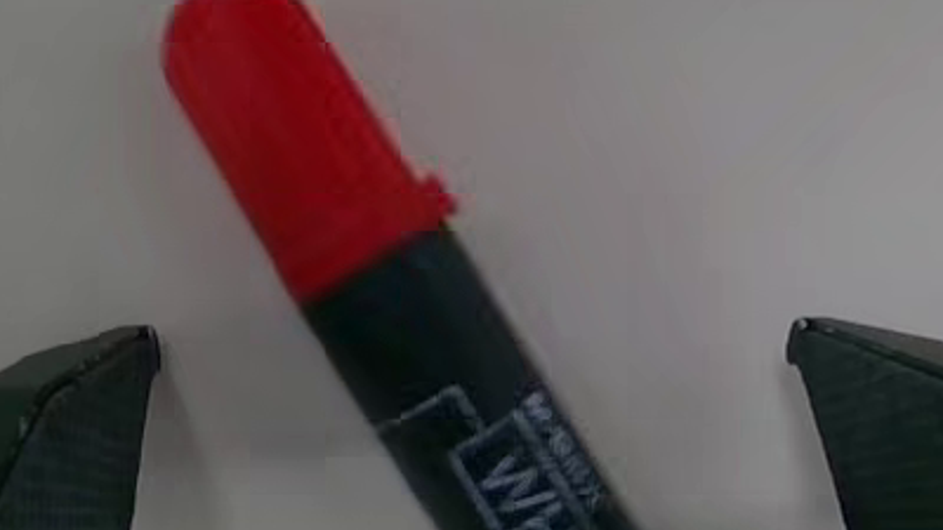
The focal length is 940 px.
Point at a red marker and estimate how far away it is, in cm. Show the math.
Location: (413, 330)
Endpoints: (414, 490), (557, 405)
Span in pixels = √((557 - 414)² + (490 - 405)²) = 166 px
True span ≈ 1.7 cm
Depth = focal length × true span / span in pixels = 940 × 1.7 / 166 = 9.6 cm
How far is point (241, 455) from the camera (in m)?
0.10
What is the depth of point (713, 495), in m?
0.11
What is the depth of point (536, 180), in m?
0.10
